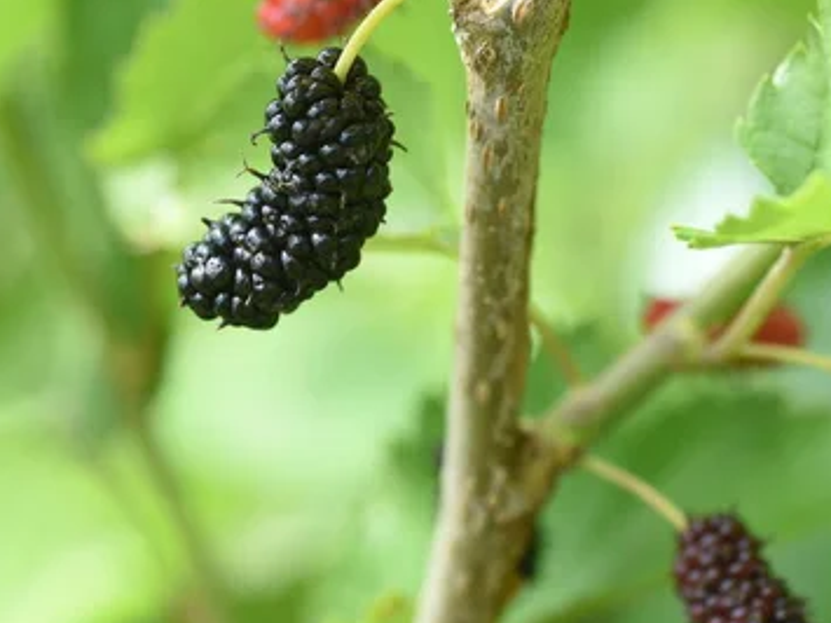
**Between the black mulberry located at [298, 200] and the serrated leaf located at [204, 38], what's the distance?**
About 7.5 centimeters

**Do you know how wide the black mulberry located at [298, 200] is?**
About 1.0 centimeters

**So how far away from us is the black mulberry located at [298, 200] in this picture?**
About 20.5 centimeters

